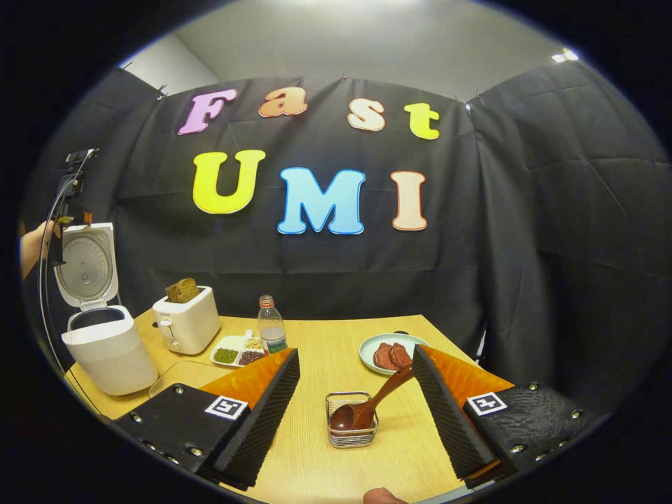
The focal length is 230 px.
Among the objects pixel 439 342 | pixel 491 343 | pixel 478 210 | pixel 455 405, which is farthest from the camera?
pixel 478 210

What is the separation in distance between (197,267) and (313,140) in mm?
801

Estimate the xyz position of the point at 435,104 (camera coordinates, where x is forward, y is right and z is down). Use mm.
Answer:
(930, 545, -969)

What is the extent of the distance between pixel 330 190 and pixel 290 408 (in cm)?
83.7

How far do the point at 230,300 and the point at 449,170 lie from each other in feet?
3.96

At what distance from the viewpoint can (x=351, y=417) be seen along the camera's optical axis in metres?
0.26

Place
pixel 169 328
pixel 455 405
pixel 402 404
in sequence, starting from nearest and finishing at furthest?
1. pixel 455 405
2. pixel 402 404
3. pixel 169 328

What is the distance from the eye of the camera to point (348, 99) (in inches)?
34.87

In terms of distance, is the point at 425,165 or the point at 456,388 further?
the point at 425,165

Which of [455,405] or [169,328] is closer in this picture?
[455,405]

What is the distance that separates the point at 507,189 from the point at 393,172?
54.1cm

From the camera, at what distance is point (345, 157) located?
0.89 meters

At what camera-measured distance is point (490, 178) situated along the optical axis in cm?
84.2

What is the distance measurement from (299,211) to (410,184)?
49.1 cm

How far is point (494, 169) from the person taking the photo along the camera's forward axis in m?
0.82

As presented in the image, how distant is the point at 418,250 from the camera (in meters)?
0.92

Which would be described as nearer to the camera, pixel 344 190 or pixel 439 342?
pixel 439 342

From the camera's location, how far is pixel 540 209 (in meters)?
0.61

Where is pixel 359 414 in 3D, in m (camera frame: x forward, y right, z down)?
(0.249, 0.028, 0.271)

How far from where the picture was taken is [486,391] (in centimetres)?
6.5

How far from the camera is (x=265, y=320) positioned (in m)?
0.44

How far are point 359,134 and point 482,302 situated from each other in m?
1.08

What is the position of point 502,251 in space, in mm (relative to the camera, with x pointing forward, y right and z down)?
(775, 713, -6)
